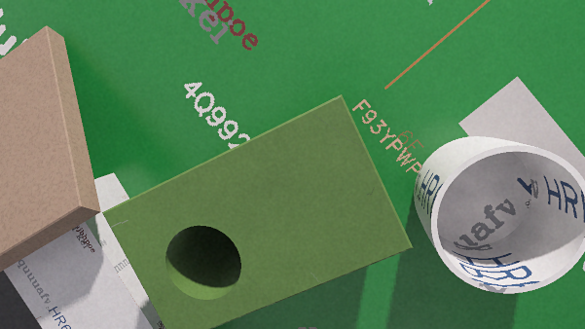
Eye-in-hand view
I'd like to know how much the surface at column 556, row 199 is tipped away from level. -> 89°
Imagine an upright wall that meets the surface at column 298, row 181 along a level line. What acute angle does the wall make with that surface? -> 90°
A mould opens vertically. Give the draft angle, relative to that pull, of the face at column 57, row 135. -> 59°
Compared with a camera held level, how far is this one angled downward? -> 79°
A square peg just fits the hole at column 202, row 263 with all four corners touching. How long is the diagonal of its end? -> 0.8 inches
